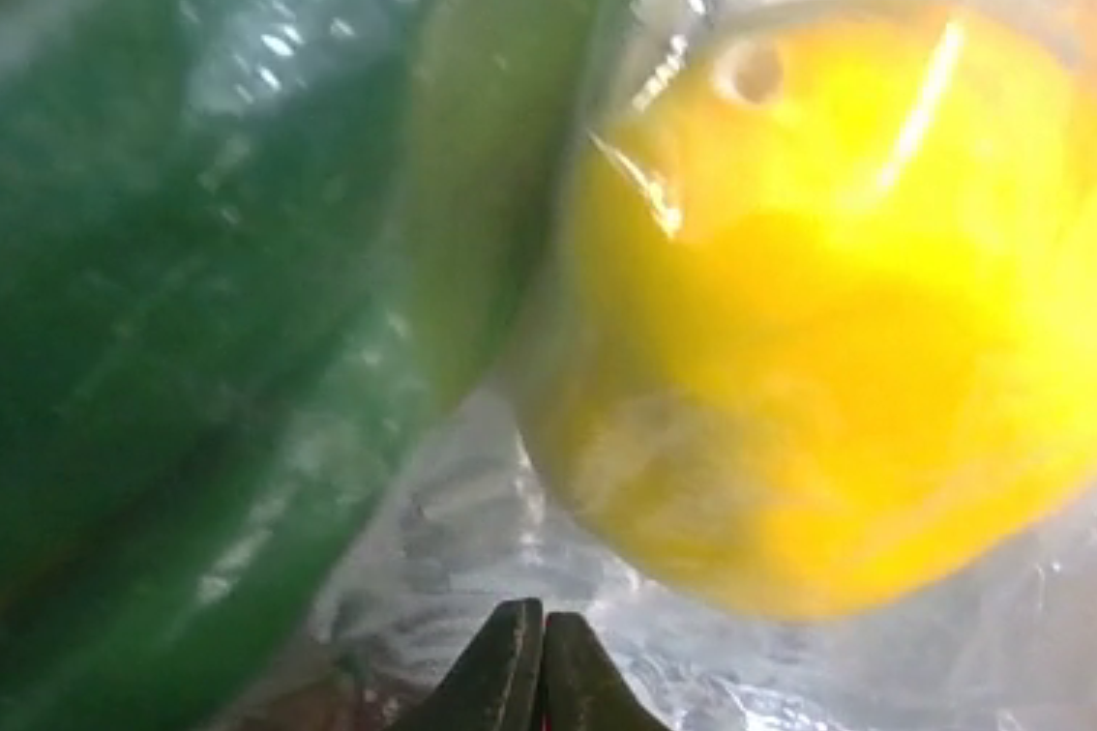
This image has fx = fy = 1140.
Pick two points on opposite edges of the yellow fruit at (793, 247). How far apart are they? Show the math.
True size ≈ 6.9 cm
Opposite edges: (676, 76), (994, 543)
Apparent size = sqrt((994 - 676)^2 + (543 - 76)^2) = 565 px
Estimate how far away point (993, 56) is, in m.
0.12
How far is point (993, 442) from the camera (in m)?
0.13
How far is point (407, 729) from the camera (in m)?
0.10
